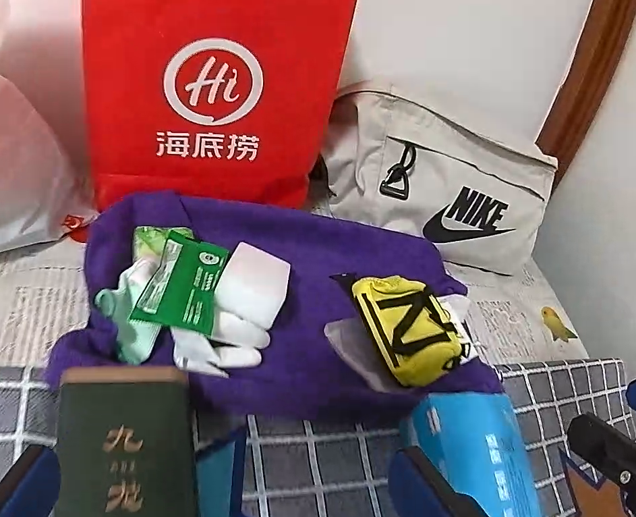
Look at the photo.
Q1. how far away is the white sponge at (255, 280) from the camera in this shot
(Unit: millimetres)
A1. 302mm

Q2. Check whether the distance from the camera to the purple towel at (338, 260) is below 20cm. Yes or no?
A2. No

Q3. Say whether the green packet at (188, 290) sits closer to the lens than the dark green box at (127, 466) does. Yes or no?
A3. No

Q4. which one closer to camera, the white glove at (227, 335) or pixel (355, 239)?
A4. The white glove at (227, 335)

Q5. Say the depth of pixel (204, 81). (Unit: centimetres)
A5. 33.0cm

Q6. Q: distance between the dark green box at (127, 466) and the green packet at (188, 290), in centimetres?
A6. 14.3cm

